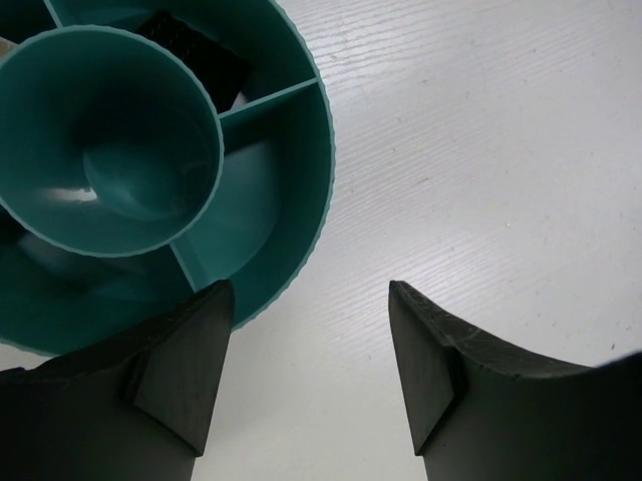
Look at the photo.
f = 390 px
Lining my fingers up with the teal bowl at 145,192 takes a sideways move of 3.2 inches to the left.
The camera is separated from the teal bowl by 7.6 inches.
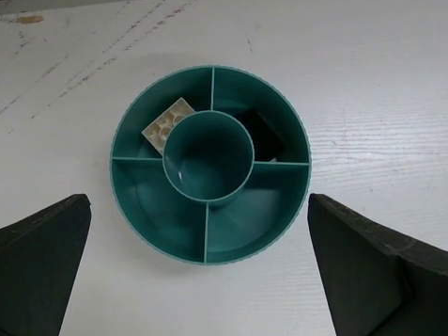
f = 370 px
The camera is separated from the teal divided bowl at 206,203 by 10.1 inches.
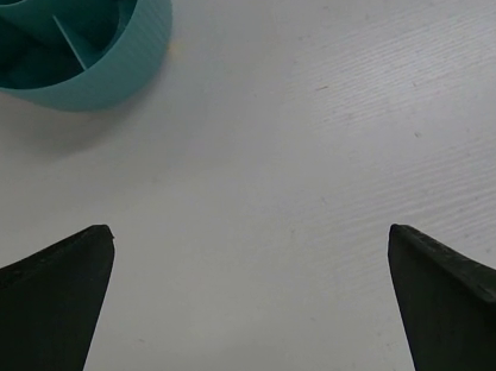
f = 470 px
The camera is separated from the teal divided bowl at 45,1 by 10.7 inches.
